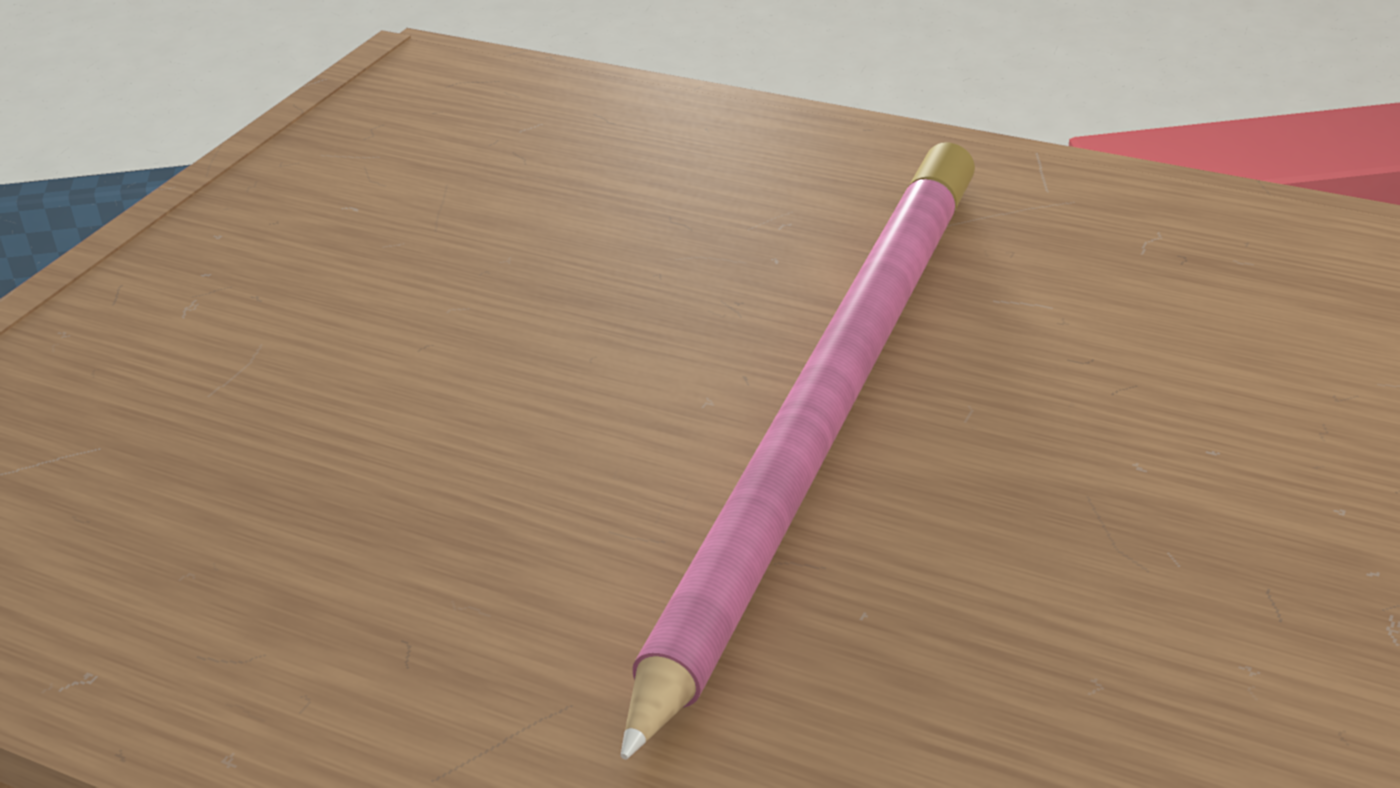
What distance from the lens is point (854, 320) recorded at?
0.794 ft

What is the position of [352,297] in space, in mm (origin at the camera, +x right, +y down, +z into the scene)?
(-51, -14, 268)

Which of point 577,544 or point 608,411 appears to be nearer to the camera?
point 577,544

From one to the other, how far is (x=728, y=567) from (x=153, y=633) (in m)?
0.067

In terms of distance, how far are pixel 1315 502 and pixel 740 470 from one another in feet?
0.229

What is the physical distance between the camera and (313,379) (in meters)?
0.251

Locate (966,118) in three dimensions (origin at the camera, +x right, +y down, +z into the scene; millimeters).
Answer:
(478, -494, 3279)

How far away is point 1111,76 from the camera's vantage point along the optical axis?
133.13 inches

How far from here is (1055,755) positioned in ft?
0.621

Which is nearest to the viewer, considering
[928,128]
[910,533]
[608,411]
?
[910,533]

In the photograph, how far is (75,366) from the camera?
25.7 centimetres

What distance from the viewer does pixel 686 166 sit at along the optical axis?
29.4 centimetres

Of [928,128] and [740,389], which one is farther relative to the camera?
[928,128]

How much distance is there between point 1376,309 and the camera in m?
0.251

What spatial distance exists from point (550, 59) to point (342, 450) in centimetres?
11.5

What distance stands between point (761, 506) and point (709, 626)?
0.020m

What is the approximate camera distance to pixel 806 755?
191mm

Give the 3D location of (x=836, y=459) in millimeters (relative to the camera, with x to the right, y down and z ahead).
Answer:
(17, 8, 231)

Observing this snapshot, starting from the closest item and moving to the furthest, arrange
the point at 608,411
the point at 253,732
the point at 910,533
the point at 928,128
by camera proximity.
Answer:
the point at 253,732, the point at 910,533, the point at 608,411, the point at 928,128

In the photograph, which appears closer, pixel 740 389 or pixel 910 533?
pixel 910 533

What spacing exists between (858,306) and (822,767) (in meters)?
0.075

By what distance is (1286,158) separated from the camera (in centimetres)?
163.8

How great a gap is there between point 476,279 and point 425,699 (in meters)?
0.086
